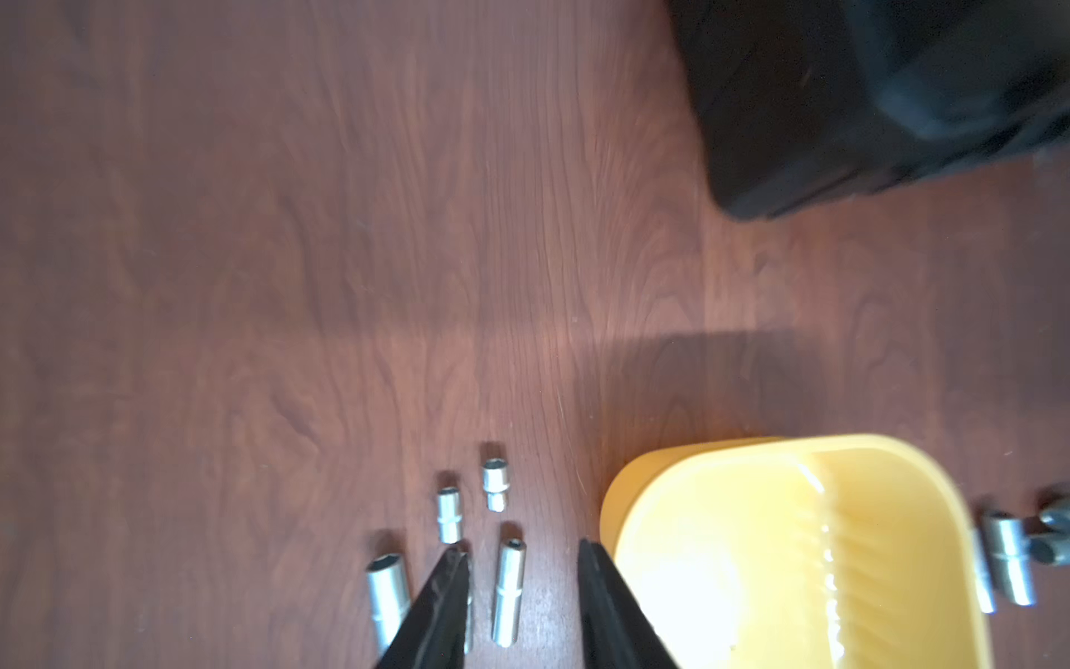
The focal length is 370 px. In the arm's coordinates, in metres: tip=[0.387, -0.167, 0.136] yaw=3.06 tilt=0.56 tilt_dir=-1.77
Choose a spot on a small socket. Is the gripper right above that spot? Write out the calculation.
Small socket: at (496, 468)
Spot straight below the gripper: (513, 448)
Gap right in the picture ≈ -0.010 m
Gap up in the picture ≈ -0.007 m
Picture right, in the arm's axes = (cos(yaw), sin(yaw)) = (cos(3.06), sin(3.06)) = (-0.997, 0.082)
Picture up, in the arm's axes = (-sin(yaw), cos(yaw)) = (-0.082, -0.997)
Move = gap right × picture right + gap up × picture up = -0.010 × (-0.997, 0.082) + (-0.007) × (-0.082, -0.997) = (0.011, 0.006) m
Goal = tip + move = (0.387, -0.167) + (0.011, 0.006) = (0.398, -0.161) m
Length of the move = √(0.011² + 0.006²) = 0.013 m
Lined up (within 0.02 m)? 0.013 < 0.02, so yes
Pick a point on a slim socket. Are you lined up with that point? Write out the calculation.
Slim socket: at (514, 551)
Spot straight below the gripper: (513, 448)
Gap right in the picture ≈ 0.000 m
Gap up in the picture ≈ -0.050 m
Picture right, in the arm's axes = (cos(yaw), sin(yaw)) = (cos(3.06), sin(3.06)) = (-0.997, 0.082)
Picture up, in the arm's axes = (-sin(yaw), cos(yaw)) = (-0.082, -0.997)
Move = gap right × picture right + gap up × picture up = 0.000 × (-0.997, 0.082) + (-0.050) × (-0.082, -0.997) = (0.004, 0.050) m
Goal = tip + move = (0.387, -0.167) + (0.004, 0.050) = (0.391, -0.117) m
Length of the move = √(0.004² + 0.050²) = 0.050 m
Lined up (within 0.02 m)? 0.050 ≥ 0.02, so no
